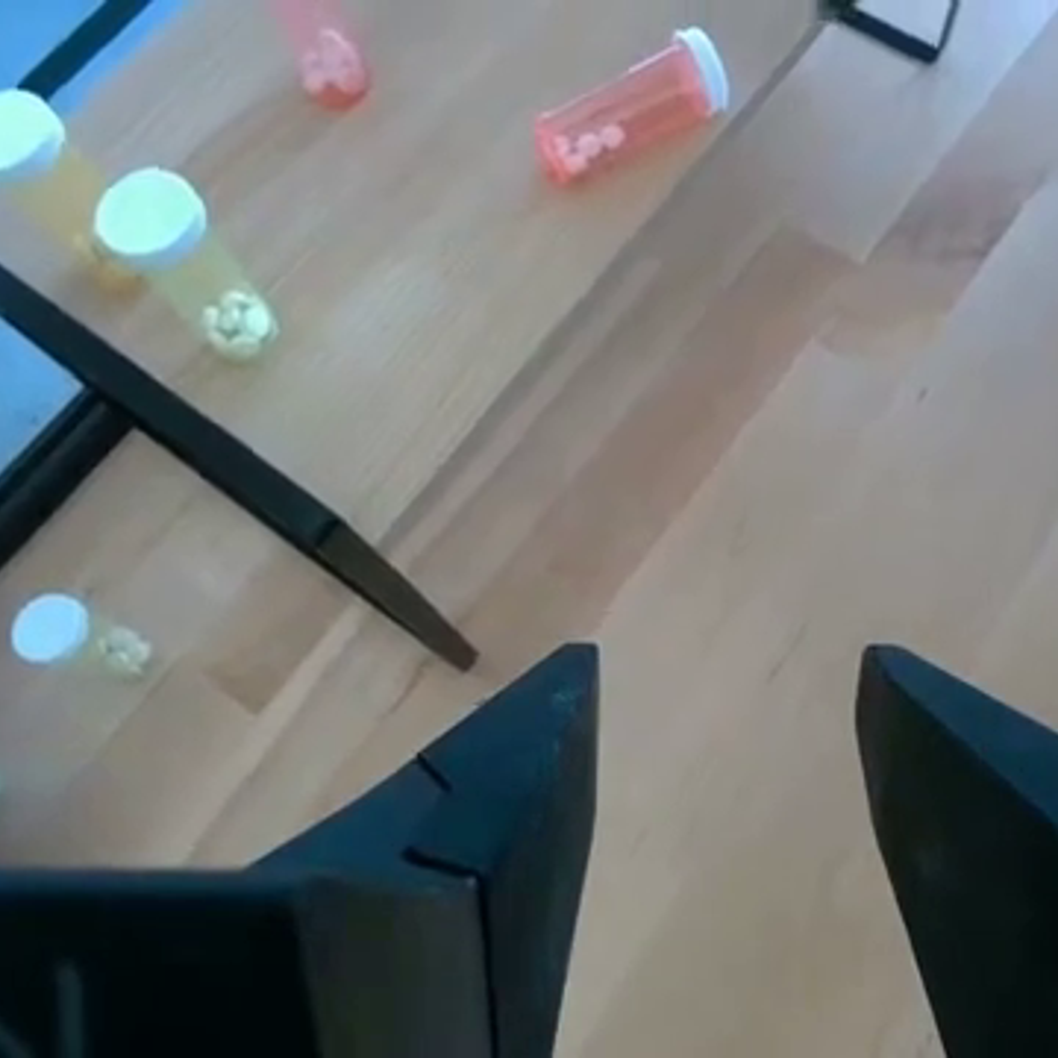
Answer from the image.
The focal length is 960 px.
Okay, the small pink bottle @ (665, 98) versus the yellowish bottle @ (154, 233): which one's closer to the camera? the yellowish bottle
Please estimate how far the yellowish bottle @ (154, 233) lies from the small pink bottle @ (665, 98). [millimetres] 164 millimetres
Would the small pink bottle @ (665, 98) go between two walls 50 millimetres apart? yes
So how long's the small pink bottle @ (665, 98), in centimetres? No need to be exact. 7 centimetres
